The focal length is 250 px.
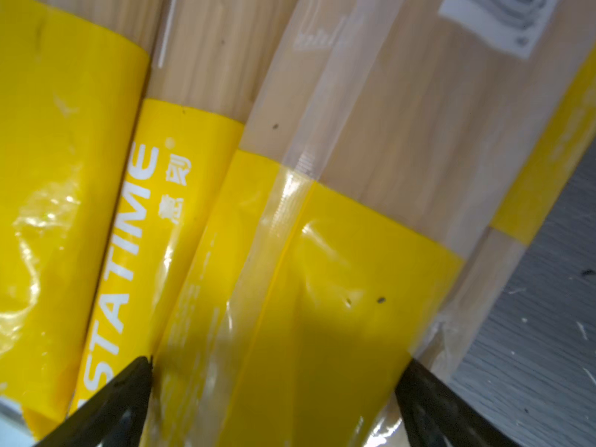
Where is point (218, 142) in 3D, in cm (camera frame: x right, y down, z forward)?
(-2.8, -2.6, 8.6)

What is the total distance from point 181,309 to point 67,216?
2.00 inches

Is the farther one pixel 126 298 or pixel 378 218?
pixel 126 298

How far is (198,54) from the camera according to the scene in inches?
3.32

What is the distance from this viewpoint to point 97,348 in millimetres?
95

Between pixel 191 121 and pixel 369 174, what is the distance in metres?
0.062

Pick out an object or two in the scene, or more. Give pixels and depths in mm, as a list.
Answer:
- yellow bag (320, 309): 72 mm

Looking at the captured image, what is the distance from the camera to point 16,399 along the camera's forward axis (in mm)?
89

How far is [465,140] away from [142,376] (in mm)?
118

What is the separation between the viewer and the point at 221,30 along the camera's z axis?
8.4cm

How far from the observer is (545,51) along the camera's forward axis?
0.067m

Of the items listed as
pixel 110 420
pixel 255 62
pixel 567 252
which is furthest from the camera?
pixel 567 252

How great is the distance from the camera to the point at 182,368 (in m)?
0.078

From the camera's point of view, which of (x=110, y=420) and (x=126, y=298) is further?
(x=126, y=298)

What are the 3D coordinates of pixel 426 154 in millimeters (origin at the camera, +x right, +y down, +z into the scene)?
(33, -17, 68)

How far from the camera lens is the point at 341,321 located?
0.237 ft

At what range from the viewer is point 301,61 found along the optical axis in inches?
2.91

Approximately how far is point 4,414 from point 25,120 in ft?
0.580
